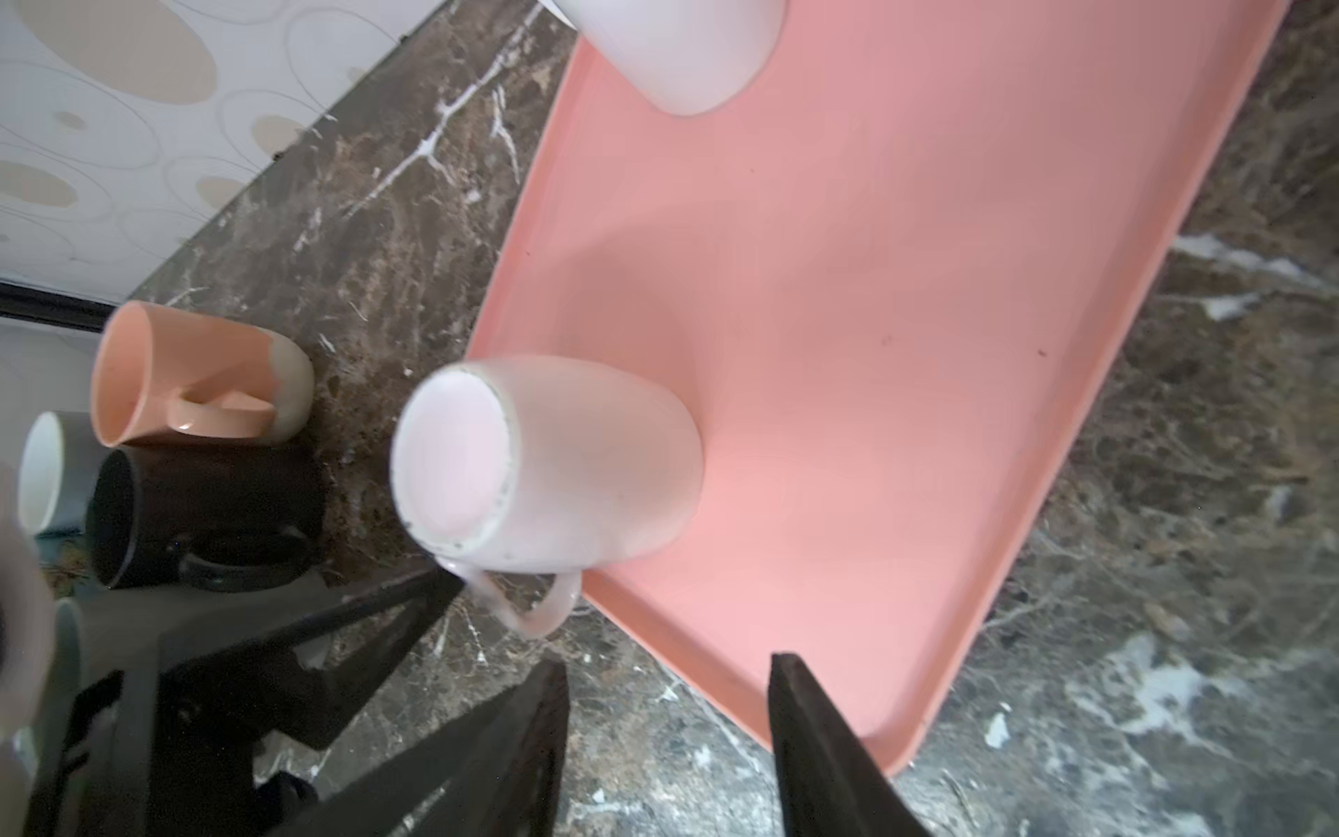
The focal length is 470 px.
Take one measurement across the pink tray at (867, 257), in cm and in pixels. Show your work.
True size ≈ 27.2 cm
Edges: (545, 135), (1090, 404)
Size in the image = √((1090 - 545)² + (404 - 135)²) = 608 px
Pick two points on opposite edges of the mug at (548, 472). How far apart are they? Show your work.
True size ≈ 8.5 cm
Edges: (465, 361), (615, 561)
Size in the image = √((615 - 465)² + (561 - 361)²) = 250 px
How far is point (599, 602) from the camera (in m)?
0.217
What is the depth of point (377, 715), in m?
0.298
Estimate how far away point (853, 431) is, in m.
0.185
